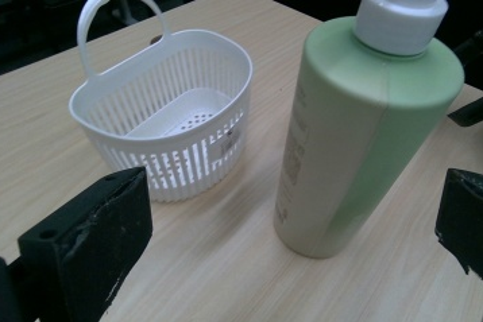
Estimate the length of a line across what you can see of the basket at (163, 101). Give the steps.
Actual span ≈ 14.1 cm
Edges: (74, 92), (247, 110)
Span in pixels = sqrt((247 - 74)^2 + (110 - 92)^2) = 174 px
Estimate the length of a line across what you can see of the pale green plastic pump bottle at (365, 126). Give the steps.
Actual span ≈ 7.0 cm
Edges: (292, 113), (425, 137)
Span in pixels = sqrt((425 - 292)^2 + (137 - 113)^2) = 135 px
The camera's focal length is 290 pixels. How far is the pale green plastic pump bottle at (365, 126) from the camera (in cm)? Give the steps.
Distance from the camera = focal length * actual span / span in pixels = 290 * 7.0 / 135 = 15.0 cm
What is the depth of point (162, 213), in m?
0.282
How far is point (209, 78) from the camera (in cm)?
34.1
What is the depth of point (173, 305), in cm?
23.3
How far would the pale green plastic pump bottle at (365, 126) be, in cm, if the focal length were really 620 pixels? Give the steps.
Distance from the camera = focal length * actual span / span in pixels = 620 * 7.0 / 135 = 32.1 cm
